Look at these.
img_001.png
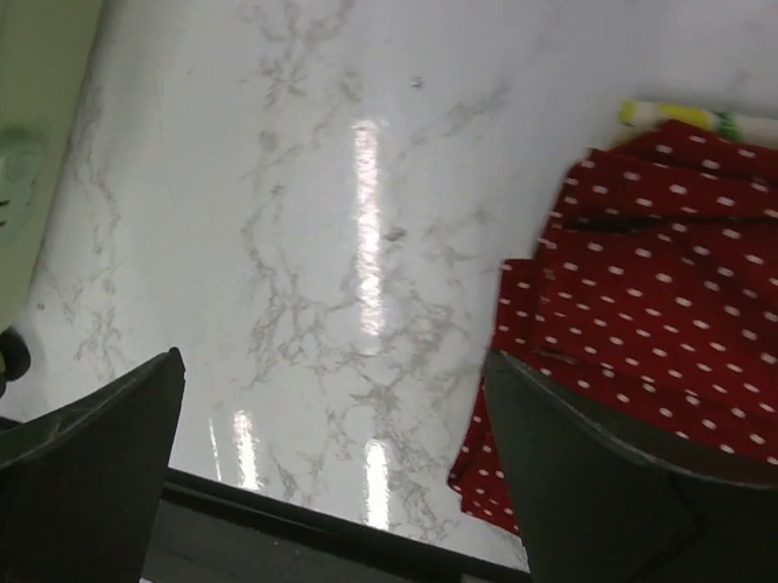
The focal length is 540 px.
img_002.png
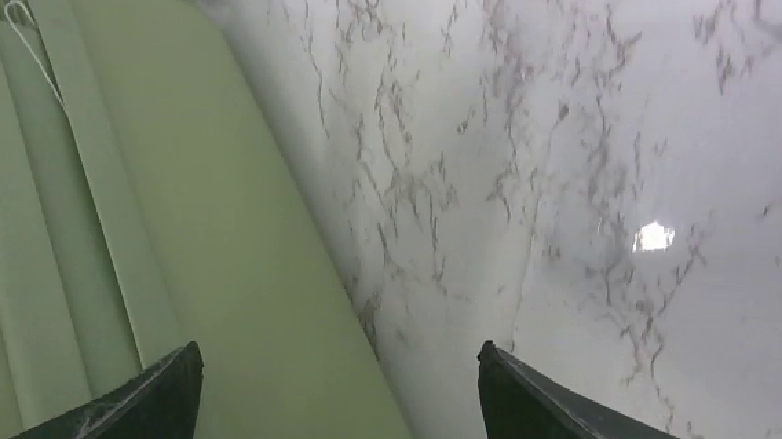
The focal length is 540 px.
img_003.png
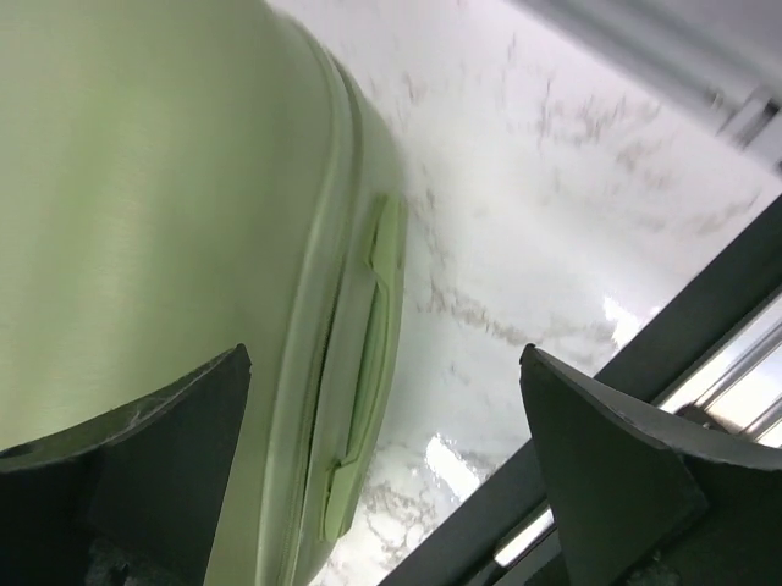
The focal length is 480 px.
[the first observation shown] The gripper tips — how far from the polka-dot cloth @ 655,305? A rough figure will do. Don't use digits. fifteen centimetres
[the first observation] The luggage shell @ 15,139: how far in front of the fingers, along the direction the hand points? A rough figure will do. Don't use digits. eighteen centimetres
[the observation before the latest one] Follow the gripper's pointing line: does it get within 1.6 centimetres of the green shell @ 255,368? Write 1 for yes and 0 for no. 0
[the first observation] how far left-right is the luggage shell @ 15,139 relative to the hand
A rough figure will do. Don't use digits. eighteen centimetres left
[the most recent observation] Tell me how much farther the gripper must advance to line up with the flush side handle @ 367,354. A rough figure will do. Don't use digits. ten centimetres
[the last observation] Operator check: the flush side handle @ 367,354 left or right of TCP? left
